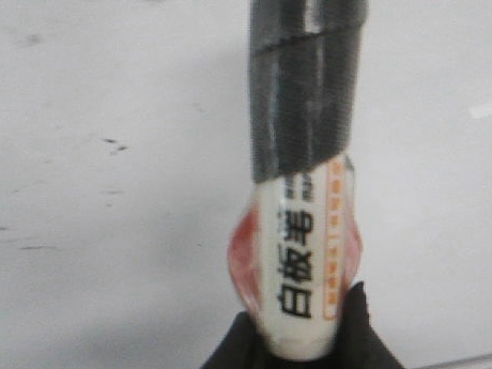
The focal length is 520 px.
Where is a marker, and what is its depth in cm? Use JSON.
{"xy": [294, 250], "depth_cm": 9.4}
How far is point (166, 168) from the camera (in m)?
0.187
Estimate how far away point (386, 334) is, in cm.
27.2
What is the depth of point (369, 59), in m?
0.168
